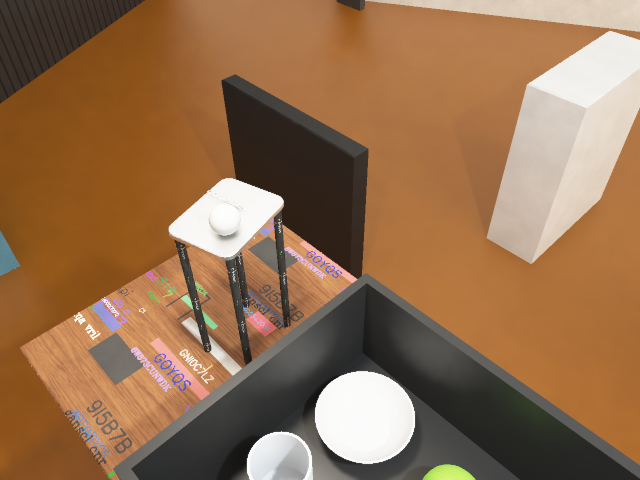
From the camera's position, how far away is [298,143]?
1676 mm

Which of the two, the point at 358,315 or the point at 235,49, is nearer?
the point at 358,315

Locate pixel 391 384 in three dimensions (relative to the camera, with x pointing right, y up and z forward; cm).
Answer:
(10.4, -21.0, 82.0)

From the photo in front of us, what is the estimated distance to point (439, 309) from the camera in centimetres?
184.1

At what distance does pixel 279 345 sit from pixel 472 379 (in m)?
0.249

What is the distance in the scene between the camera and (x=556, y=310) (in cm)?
183.1

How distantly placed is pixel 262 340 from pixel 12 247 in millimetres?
1560

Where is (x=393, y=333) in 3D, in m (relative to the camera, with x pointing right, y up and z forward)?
(0.104, -0.133, 0.800)

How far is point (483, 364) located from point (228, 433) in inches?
13.02

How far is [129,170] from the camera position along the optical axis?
2408 mm

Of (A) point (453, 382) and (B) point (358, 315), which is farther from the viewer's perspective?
(B) point (358, 315)

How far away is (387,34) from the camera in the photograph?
3324 mm

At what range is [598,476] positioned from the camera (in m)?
0.632

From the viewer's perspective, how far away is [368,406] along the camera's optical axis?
32.61 inches

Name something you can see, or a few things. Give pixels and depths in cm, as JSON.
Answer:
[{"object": "ball", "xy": [224, 219], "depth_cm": 68.7}]

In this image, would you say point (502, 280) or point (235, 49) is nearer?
point (502, 280)

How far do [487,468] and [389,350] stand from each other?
0.669ft

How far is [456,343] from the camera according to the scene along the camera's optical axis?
2.329 feet
